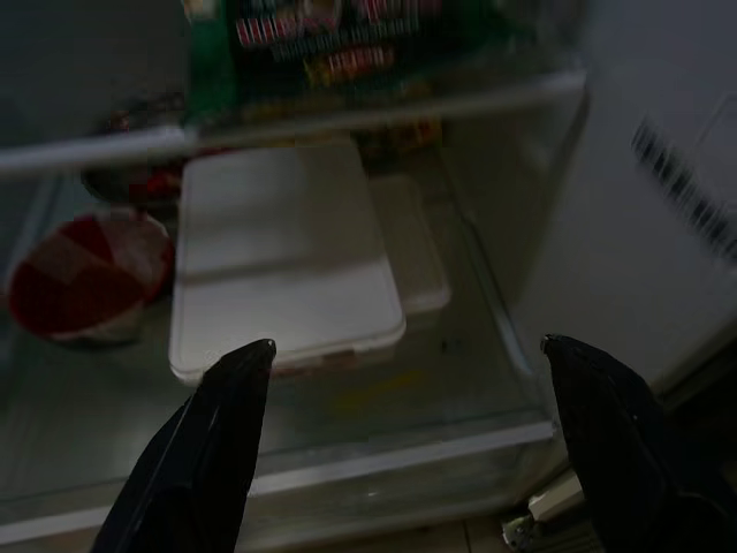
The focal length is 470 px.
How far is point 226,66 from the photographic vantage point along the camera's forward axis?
0.184m

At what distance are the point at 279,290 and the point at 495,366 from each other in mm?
172

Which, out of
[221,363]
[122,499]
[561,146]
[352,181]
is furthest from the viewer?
[352,181]

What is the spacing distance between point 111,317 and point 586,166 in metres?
0.354

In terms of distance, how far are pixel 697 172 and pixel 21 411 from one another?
46.1 cm

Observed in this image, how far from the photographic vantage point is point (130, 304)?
37.9 centimetres

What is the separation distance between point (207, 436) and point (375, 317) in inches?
7.98

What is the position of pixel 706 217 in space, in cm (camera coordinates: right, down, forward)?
(11.6, -1.7, 15.7)

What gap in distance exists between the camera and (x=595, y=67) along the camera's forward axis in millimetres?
200

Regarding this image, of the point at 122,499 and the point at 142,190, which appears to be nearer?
the point at 122,499

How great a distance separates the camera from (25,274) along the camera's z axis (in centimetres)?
35.6

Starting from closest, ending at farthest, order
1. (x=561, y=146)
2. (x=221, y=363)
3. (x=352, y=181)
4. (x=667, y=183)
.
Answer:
(x=221, y=363), (x=667, y=183), (x=561, y=146), (x=352, y=181)

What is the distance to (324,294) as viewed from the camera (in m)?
0.284

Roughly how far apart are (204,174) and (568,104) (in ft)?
0.827

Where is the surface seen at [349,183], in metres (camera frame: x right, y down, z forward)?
(-0.011, -0.061, 0.337)

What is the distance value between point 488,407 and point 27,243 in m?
0.411

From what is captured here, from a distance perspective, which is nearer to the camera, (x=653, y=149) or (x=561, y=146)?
(x=653, y=149)

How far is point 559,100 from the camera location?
234 mm

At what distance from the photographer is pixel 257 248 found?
0.307 metres

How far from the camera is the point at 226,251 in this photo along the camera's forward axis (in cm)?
30.7

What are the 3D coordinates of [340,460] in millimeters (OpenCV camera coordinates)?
(-16, 124, 299)

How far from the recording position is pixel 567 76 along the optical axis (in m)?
0.218
